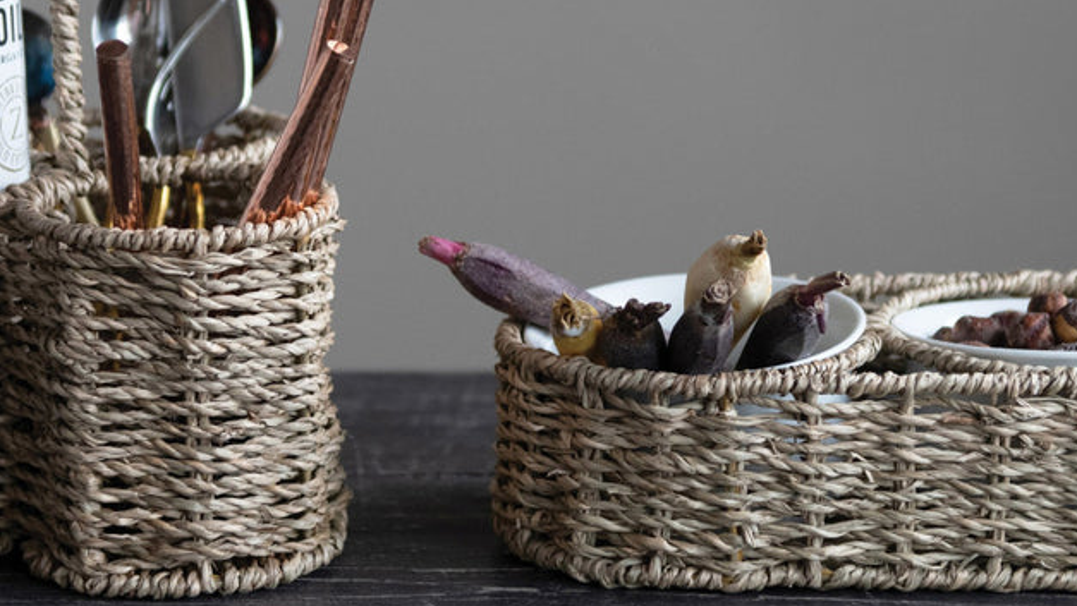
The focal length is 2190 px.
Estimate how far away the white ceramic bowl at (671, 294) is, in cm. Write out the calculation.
Endpoints: (523, 330), (856, 341)
True size ≈ 16.1 cm
Apparent size = √((856 - 523)² + (341 - 330)²) = 333 px
Depth = focal length · true size / apparent size = 2190 · 16.1 / 333 = 105.9 cm
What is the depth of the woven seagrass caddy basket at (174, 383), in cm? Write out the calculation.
Endpoints: (247, 113), (247, 592)
True size ≈ 21.3 cm
Apparent size = 592 - 113 = 479 px
Depth = focal length · true size / apparent size = 2190 · 21.3 / 479 = 97.4 cm
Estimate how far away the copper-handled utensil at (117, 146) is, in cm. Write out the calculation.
Endpoints: (112, 39), (129, 229)
True size ≈ 8.4 cm
Apparent size = √((129 - 112)² + (229 - 39)²) = 191 px
Depth = focal length · true size / apparent size = 2190 · 8.4 / 191 = 96.3 cm
